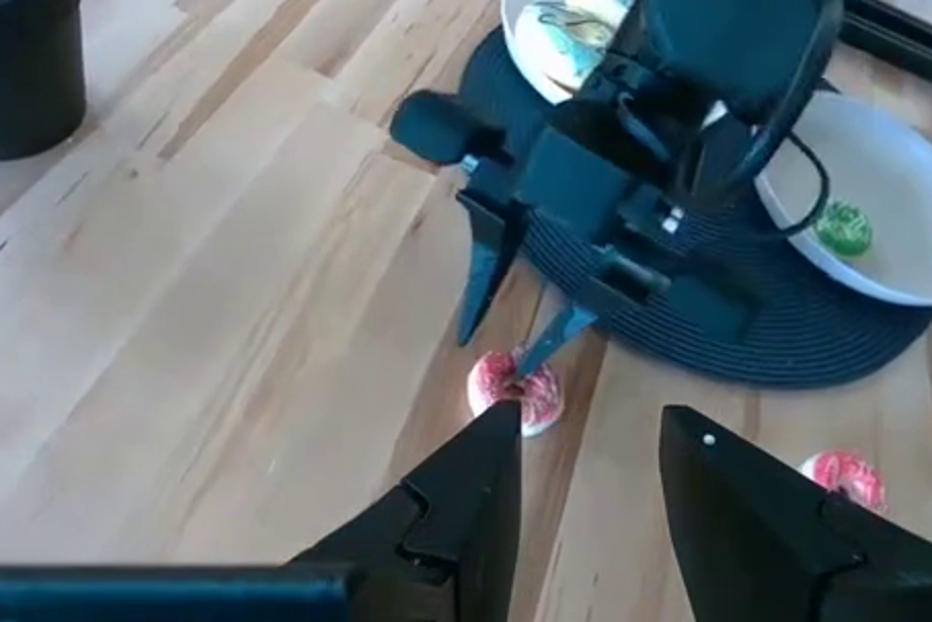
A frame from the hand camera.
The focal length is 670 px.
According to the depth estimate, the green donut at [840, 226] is 47.1 cm from the camera.
